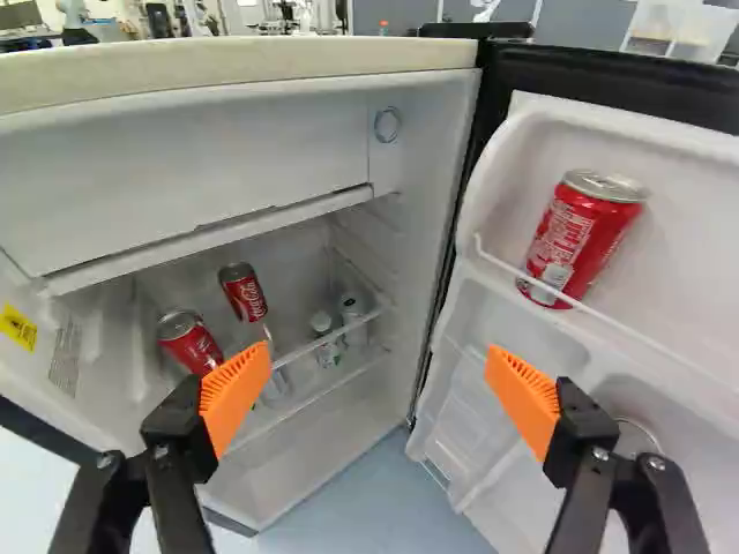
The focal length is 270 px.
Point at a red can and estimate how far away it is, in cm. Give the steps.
Pixel: (577, 241)
Endpoints: (547, 208), (615, 247)
Size in the image = √((615 - 547)² + (247 - 208)²) = 78 px
Physical size ≈ 5.4 cm
Distance from the camera = focal length · physical size / size in the image = 270 · 5.4 / 78 = 18.7 cm
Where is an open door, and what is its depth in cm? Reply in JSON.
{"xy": [681, 313], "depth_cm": 20.0}
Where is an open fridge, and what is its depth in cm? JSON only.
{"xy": [209, 139], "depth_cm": 22.9}
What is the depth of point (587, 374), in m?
0.239
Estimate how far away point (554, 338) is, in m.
0.277
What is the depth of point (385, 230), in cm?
46.3
